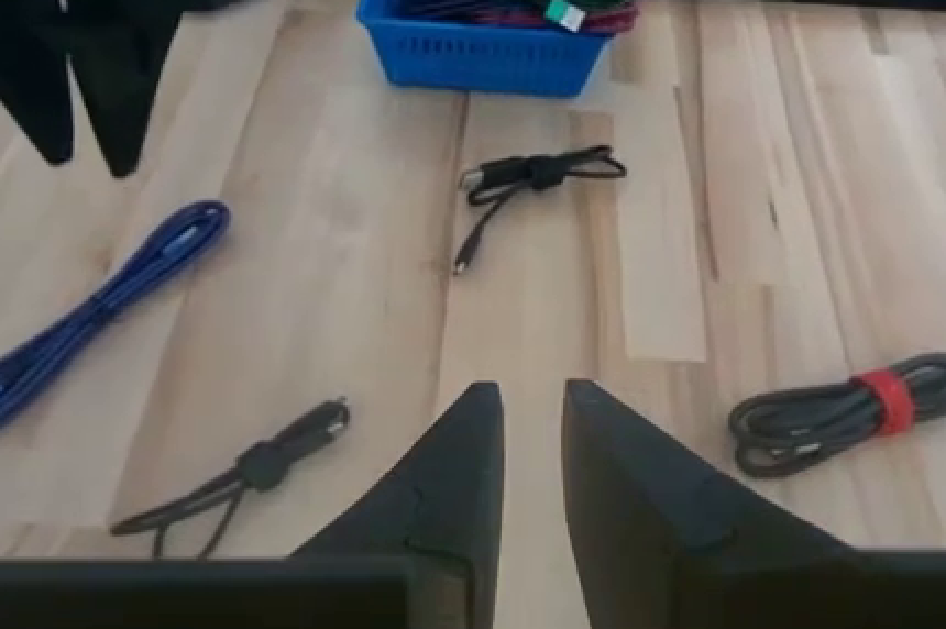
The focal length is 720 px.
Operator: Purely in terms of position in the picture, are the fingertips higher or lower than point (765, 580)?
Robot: higher
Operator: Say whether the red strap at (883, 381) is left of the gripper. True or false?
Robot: false
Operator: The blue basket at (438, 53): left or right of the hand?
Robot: left
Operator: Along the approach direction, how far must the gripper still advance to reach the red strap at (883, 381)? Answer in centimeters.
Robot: 19.7 cm
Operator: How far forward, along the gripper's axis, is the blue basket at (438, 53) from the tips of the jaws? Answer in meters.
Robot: 0.363 m
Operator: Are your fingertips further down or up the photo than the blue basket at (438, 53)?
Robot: down
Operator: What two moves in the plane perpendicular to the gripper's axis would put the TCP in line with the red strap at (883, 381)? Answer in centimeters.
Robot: right by 18.0 cm and down by 9.9 cm
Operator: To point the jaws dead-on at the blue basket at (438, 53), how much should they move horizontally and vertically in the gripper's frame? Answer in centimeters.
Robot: left by 3.1 cm and up by 3.8 cm
